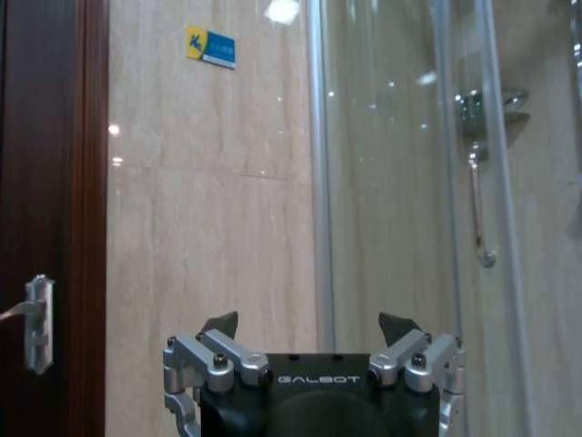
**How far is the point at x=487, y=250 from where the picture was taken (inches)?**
The camera is 18.3 in from the point at x=487, y=250.

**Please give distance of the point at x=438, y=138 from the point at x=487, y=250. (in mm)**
The distance is about 169 mm.

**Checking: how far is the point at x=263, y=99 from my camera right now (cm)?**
77.8 cm or so.

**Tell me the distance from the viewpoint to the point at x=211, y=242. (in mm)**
About 679 mm from the camera.

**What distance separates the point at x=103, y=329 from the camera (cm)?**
Roughly 54.3 cm from the viewpoint.

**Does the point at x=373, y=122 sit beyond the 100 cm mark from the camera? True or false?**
False

